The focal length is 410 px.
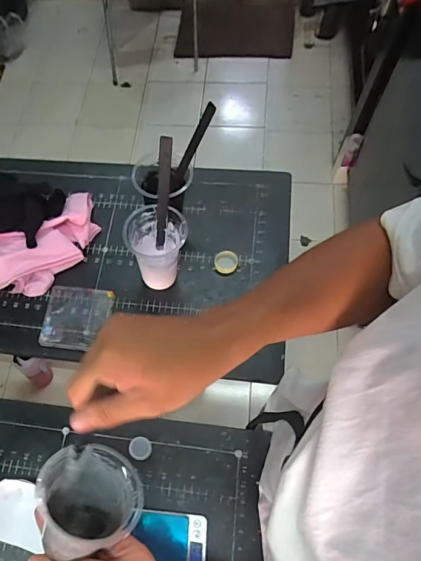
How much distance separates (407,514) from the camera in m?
0.262

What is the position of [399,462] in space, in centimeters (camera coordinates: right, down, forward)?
(12.8, 12.6, 28.1)

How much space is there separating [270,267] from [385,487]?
0.444m

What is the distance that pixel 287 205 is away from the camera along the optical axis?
2.483ft

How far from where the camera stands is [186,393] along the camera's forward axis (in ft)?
0.934

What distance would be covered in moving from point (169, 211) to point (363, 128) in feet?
3.743

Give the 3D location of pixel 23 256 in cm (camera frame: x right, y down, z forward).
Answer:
(-30.4, -3.7, 64.1)

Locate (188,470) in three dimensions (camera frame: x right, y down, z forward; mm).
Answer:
(-30, 261, 521)

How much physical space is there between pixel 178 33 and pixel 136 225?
6.629 feet

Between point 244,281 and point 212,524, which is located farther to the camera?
point 244,281

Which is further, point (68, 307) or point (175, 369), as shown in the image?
point (68, 307)

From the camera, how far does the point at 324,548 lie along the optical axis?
1.046ft

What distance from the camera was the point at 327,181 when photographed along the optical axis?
1.736 m

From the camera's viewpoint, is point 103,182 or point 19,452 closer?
point 19,452

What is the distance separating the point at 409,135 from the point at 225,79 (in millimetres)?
878

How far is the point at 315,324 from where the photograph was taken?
1.234 ft

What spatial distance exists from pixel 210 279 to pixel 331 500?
16.12 inches

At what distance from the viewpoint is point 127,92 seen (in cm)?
211.6

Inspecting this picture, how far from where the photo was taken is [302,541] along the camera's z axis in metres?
0.339

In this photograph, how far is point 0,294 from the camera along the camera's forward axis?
2.123ft

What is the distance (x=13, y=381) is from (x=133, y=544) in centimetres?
127.1

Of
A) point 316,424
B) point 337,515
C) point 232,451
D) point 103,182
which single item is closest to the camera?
point 337,515

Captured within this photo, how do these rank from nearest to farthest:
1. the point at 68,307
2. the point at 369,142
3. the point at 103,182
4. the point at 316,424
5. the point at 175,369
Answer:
the point at 175,369
the point at 316,424
the point at 68,307
the point at 103,182
the point at 369,142
